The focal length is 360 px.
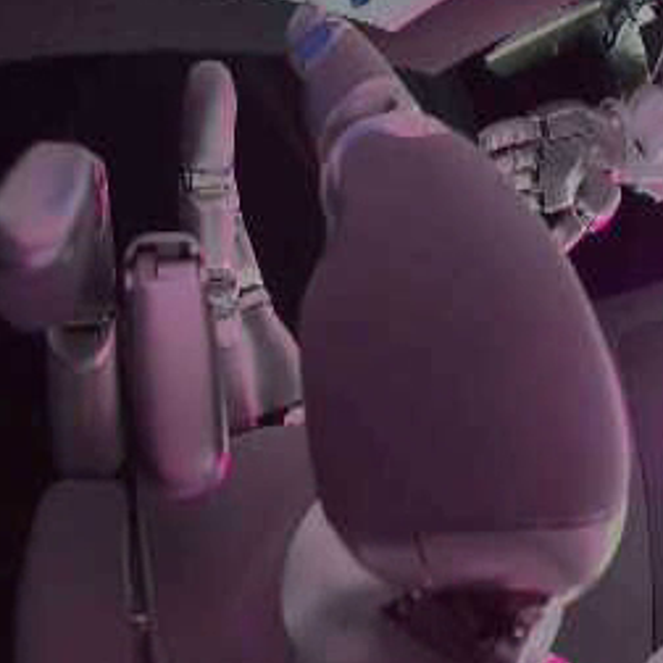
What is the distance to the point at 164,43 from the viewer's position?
0.608 feet

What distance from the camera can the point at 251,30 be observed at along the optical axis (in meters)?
0.220

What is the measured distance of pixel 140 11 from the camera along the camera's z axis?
0.146 meters

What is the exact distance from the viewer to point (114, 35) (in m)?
0.153

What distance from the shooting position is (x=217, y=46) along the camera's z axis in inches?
8.77

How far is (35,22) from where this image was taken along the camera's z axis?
0.352 ft

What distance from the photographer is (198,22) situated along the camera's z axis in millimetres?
183
